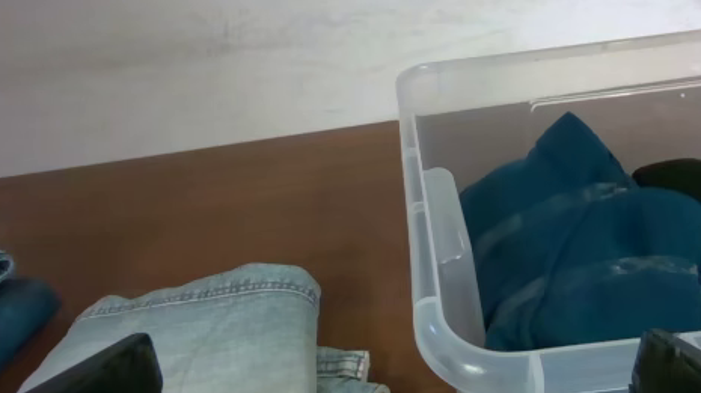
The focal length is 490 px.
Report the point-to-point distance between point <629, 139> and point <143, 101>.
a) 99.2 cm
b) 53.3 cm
b) 53.3 cm

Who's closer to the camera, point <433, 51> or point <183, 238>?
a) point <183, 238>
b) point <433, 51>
a) point <183, 238>

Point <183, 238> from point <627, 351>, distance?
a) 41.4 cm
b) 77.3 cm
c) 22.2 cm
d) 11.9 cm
a) 41.4 cm

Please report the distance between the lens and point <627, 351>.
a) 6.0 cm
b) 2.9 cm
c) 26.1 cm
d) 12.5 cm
d) 12.5 cm

